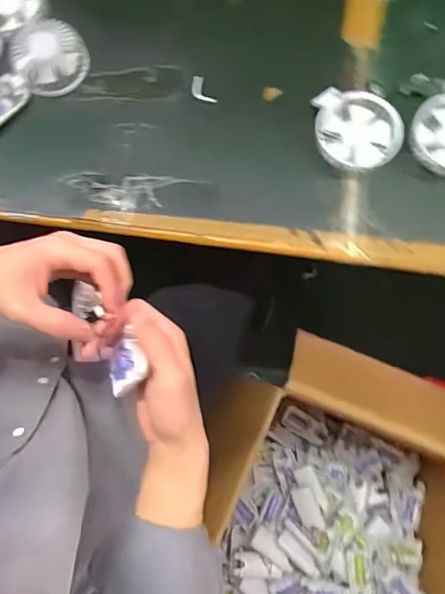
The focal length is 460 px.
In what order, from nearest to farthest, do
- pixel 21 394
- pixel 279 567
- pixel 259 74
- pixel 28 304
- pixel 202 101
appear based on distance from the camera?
1. pixel 28 304
2. pixel 21 394
3. pixel 202 101
4. pixel 259 74
5. pixel 279 567

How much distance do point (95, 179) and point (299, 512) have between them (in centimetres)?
72.0

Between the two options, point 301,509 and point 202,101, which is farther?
point 301,509

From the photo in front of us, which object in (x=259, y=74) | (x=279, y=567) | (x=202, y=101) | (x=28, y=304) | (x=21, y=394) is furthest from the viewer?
(x=279, y=567)

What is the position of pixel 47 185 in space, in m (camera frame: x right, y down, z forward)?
(-0.209, -0.133, 0.542)

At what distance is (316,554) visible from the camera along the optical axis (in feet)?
2.812

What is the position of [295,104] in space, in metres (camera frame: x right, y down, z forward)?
(0.090, -0.240, 0.574)

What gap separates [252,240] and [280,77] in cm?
31.2

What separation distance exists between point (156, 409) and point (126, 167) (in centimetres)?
31.9

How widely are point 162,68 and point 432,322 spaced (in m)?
0.974

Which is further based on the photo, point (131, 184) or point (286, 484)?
point (286, 484)

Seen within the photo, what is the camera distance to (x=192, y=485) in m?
0.382

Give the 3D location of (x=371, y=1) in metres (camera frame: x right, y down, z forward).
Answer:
(0.193, -0.384, 0.599)

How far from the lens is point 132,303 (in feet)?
1.277

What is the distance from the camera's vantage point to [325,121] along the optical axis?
540 mm

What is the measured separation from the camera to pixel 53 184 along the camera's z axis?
540 millimetres

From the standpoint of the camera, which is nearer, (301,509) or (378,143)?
(378,143)

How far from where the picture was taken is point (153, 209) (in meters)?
0.540

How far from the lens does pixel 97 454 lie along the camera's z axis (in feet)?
1.602

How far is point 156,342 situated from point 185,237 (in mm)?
220

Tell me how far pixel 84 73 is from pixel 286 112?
0.830 feet

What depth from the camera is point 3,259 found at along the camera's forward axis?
1.216ft

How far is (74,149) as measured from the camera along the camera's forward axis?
545 millimetres
